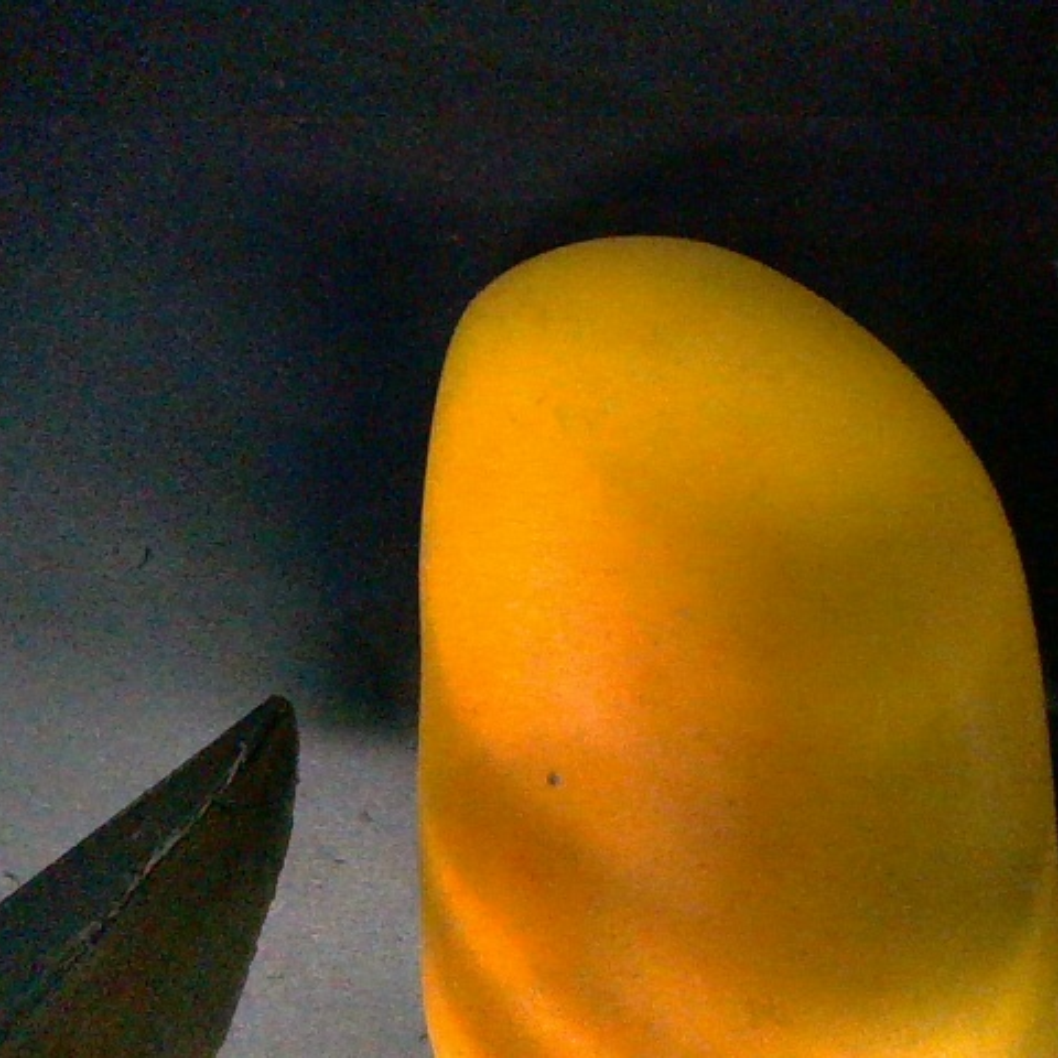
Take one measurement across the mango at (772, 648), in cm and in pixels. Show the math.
Real size ≈ 5.6 cm
Edge pixels: (422, 648), (1037, 648)
Size in the image = 1037 - 422 = 615 px
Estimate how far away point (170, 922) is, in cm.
7.4
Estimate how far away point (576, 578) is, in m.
0.07
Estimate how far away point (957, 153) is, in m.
0.11
